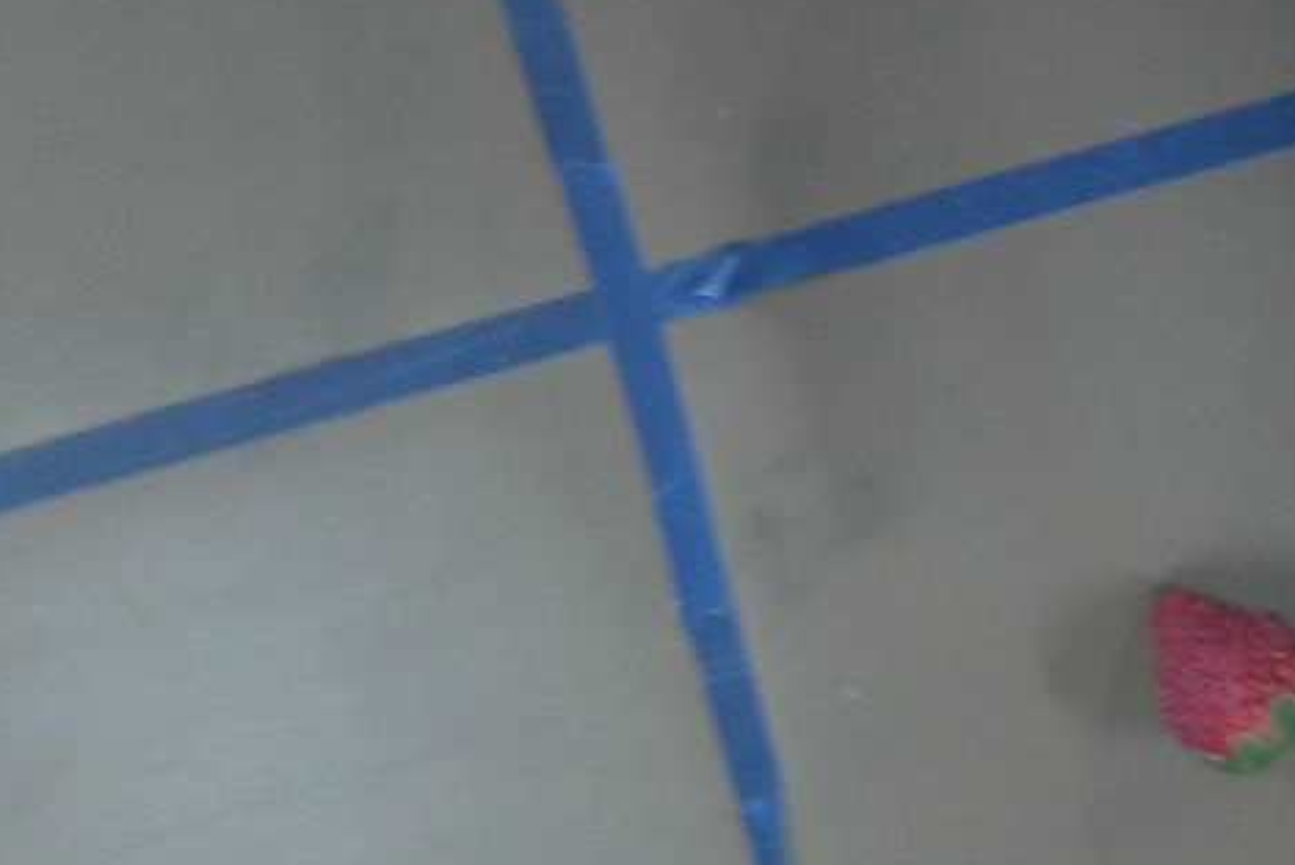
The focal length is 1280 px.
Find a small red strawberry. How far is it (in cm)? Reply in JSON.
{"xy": [1243, 683], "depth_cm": 23.5}
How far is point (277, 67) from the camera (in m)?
0.216
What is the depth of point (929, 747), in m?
0.259
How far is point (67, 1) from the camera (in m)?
0.209
